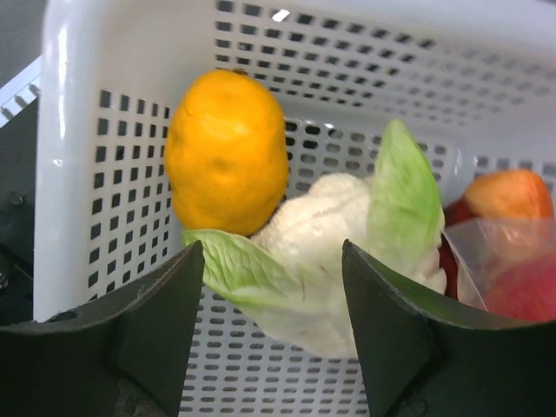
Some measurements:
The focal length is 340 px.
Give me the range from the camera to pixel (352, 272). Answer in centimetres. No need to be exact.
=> about 13 cm
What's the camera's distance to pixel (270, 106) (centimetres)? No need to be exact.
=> about 16 cm
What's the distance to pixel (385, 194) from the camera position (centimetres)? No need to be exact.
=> about 16 cm
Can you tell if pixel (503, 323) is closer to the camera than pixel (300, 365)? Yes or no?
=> yes
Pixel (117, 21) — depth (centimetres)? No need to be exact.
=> about 12 cm
